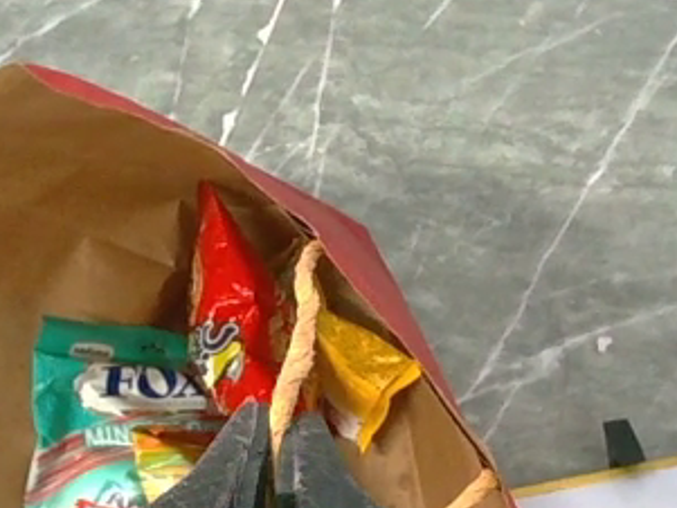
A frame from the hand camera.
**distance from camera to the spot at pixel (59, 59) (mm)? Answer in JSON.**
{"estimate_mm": 624}

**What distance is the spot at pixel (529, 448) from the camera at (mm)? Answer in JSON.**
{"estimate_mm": 476}

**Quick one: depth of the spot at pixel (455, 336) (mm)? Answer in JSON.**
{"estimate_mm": 508}

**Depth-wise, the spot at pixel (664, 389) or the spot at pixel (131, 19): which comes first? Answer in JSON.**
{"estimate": "spot at pixel (664, 389)"}

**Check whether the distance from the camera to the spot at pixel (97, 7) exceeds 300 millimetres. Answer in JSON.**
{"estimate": true}

